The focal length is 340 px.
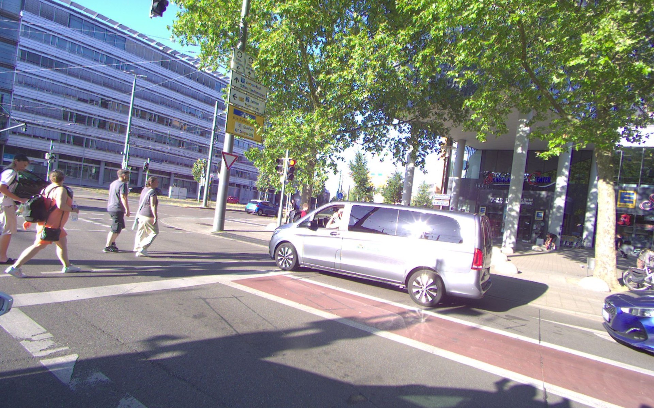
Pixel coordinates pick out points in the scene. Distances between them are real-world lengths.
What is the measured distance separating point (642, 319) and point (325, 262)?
5419 millimetres

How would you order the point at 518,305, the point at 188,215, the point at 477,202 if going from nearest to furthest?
the point at 518,305 → the point at 188,215 → the point at 477,202

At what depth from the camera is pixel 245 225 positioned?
64.3ft

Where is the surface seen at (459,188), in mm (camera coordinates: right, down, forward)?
(13674, -2438, 35029)

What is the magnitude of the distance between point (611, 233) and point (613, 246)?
0.42 metres

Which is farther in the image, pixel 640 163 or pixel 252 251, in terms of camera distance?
pixel 640 163

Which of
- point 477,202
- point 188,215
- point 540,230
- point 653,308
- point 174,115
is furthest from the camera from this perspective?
point 174,115

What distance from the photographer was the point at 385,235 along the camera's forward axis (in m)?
6.96

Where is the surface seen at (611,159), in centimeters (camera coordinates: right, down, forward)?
(961, -175, 1143)

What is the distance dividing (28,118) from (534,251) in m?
63.0

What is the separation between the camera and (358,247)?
23.6 feet

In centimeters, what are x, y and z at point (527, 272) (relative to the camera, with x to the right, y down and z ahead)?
(787, 227, 1329)

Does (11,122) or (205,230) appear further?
(11,122)

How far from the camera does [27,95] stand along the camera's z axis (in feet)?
153

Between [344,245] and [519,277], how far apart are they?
24.3 ft

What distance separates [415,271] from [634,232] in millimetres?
35455

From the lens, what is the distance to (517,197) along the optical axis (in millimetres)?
22769

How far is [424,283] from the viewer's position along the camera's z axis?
21.1 feet

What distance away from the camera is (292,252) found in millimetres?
8085

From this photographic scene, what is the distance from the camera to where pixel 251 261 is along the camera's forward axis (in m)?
8.95

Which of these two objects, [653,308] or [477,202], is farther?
[477,202]

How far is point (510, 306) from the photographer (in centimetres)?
746

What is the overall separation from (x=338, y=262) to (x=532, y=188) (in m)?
35.2
